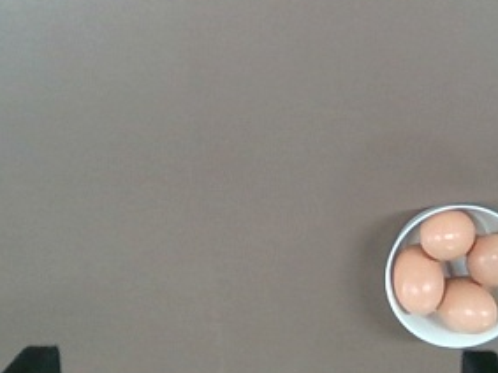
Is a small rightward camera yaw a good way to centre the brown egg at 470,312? yes
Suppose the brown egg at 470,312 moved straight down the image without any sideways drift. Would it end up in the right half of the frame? yes
